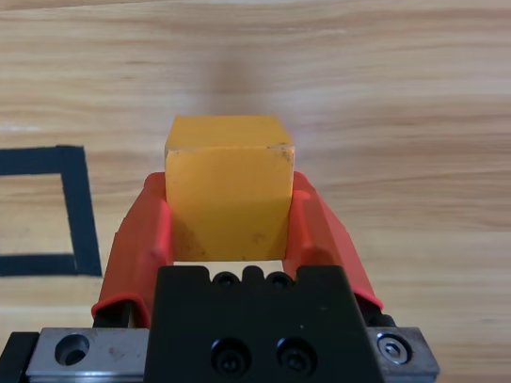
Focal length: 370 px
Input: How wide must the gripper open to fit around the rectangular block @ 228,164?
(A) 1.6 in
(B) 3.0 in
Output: A
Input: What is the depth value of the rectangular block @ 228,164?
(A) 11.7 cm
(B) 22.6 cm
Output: A
